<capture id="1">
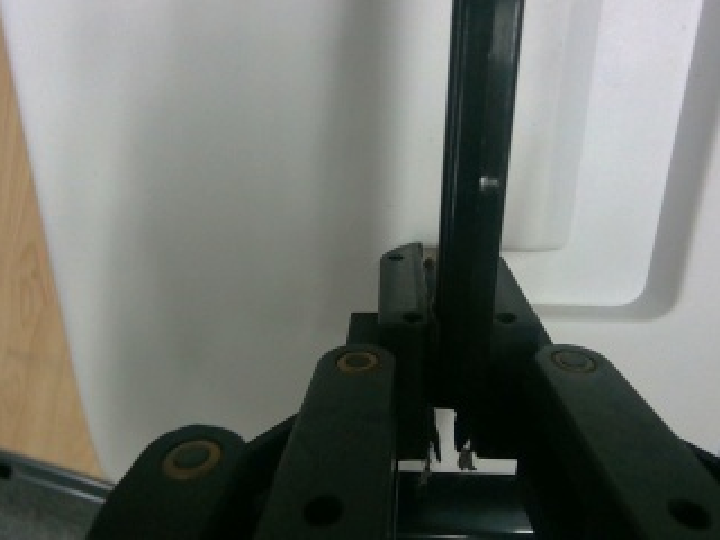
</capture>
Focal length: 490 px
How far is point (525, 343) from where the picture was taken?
8 centimeters
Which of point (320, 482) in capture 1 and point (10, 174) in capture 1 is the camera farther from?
Point (10, 174) in capture 1
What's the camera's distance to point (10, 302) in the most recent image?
36 centimeters
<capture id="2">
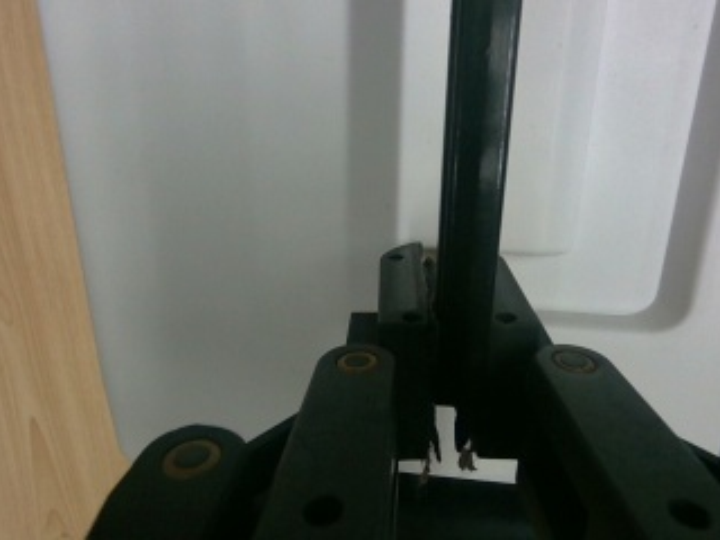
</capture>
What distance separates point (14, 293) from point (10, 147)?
8 centimeters
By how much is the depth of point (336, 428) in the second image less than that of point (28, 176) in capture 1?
27 centimeters
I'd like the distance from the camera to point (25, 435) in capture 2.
33 centimeters
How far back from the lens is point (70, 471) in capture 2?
34 centimeters
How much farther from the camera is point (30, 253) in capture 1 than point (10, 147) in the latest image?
8 centimeters
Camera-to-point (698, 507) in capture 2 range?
5 centimeters
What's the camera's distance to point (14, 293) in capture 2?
30 centimeters
